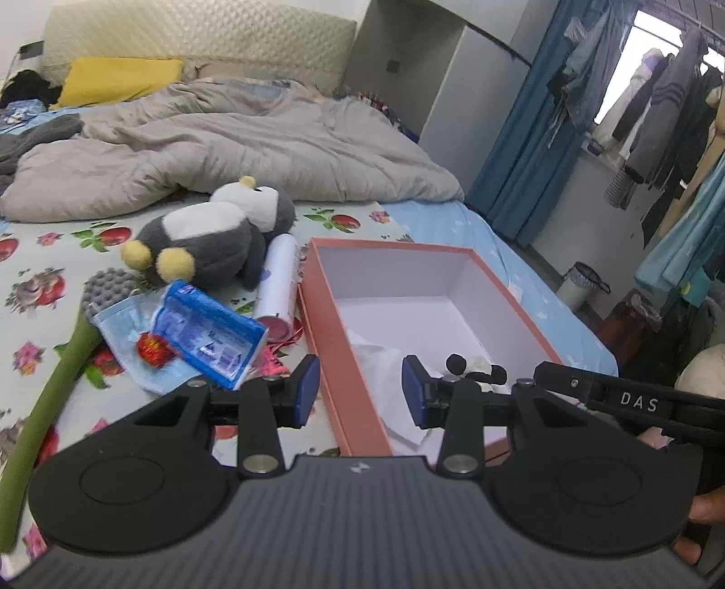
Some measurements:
Prompt: Find the distance between pixel (588, 303) and the camera. (in cm) A rough figure will do.
Response: 199 centimetres

Prompt: Find the distance between pixel (333, 112) and the camera. (in cm) A rough figure will do.
Response: 116 centimetres

Prompt: Find the distance between pixel (441, 411) and the camera. (in cm) A rough figure will do.
Response: 10 centimetres

